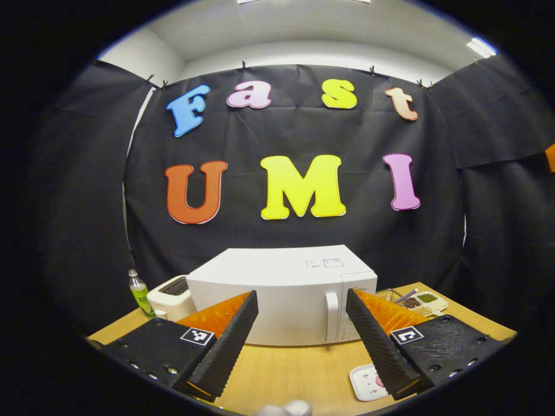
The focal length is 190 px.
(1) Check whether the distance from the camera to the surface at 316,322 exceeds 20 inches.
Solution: No
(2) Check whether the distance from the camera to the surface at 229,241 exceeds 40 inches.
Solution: No
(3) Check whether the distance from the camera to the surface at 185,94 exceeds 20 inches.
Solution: Yes
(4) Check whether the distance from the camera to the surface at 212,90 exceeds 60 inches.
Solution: No
